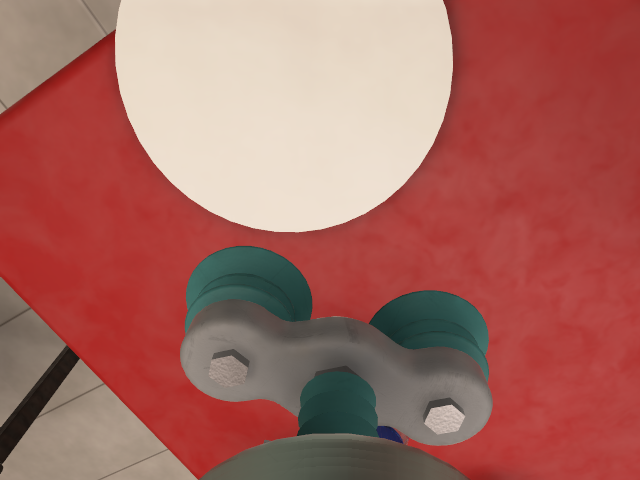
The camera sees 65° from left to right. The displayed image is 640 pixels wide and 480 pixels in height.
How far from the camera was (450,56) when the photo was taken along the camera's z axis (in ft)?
1.280

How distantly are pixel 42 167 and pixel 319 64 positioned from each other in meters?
0.271

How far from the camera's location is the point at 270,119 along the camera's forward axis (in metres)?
0.413

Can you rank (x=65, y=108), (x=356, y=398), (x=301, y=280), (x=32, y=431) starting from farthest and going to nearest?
(x=32, y=431), (x=65, y=108), (x=301, y=280), (x=356, y=398)

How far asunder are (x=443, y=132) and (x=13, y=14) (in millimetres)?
1118

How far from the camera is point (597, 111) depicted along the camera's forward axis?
417 millimetres

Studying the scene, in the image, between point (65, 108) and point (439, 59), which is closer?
point (439, 59)

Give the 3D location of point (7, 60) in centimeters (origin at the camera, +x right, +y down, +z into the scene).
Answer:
(-72.0, -41.4, 115.4)

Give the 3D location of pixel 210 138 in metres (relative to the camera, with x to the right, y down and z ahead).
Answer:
(-0.092, -0.085, 0.421)

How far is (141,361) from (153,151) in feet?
0.808

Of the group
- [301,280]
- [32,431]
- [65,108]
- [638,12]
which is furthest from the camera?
[32,431]

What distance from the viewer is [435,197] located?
45.5cm

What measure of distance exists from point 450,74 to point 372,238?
0.161 metres

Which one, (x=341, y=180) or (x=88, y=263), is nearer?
(x=341, y=180)

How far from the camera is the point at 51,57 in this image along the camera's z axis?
1148mm

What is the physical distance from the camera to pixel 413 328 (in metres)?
0.122

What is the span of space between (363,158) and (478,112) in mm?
104

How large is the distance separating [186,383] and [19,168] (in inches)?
10.95

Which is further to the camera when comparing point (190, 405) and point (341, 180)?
point (190, 405)

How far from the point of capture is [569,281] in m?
0.487

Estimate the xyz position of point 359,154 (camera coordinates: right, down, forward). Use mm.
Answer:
(33, -72, 422)

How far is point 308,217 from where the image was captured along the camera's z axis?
1.481 ft

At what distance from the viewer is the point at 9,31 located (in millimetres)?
1127
